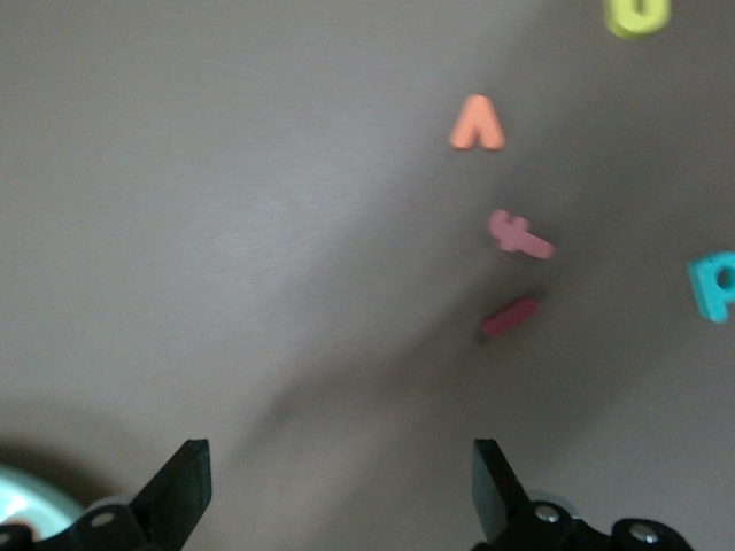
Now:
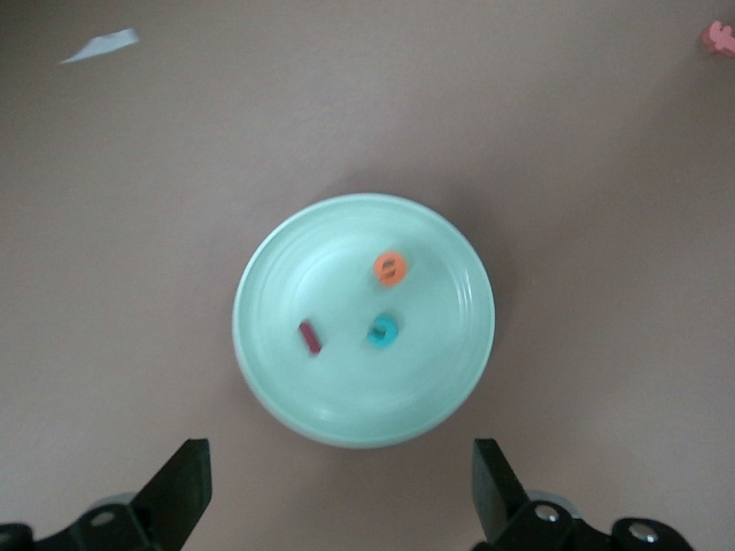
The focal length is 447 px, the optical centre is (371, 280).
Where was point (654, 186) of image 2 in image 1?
[427, 444]
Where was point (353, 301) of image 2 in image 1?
out of view
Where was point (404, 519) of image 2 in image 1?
out of view
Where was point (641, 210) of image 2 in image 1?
[408, 478]
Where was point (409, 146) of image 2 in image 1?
[44, 373]
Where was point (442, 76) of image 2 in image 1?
[86, 278]
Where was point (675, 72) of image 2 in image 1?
[450, 280]
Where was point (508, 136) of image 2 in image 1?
[189, 364]
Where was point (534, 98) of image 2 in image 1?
[226, 312]
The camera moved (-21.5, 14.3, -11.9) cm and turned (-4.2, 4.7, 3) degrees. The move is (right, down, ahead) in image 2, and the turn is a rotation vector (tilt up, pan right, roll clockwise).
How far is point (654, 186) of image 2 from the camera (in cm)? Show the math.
Match in image 1: (427, 444)
Lens distortion: small
Without the rotation = (427, 444) rotated by (4.2, -4.7, -3) degrees = (397, 405)
Parallax in x = 397 - 654 = -257 px
Pixels from centre = 397 - 371 = 26 px
Depth = (focal length × move right - pixels from centre × move ahead) / parallax = (447 × (-21.5) - 26 × (-11.9)) / (-257) = (-9610.5 - (-309.4)) / (-257) = -9301.1 / (-257) = 36.2 cm
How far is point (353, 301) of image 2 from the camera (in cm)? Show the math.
Match in image 1: out of view, so can't triangulate
Depth ≈ 34.9 cm
